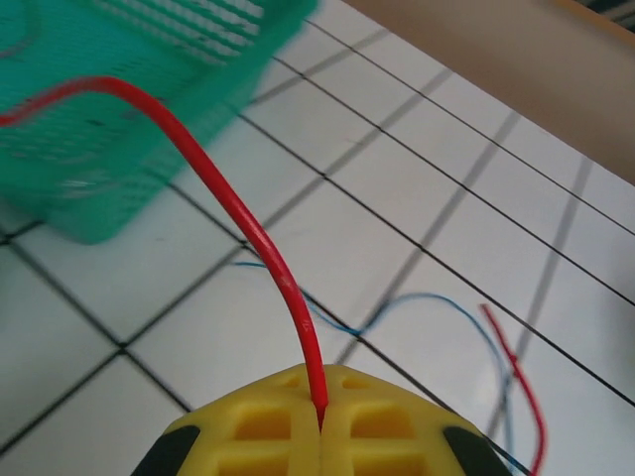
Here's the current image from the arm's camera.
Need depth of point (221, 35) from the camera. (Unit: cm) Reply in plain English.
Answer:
The depth of point (221, 35) is 33.8 cm.
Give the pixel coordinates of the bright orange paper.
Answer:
I don't see any bright orange paper in this image.
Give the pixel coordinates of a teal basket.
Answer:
(120, 119)
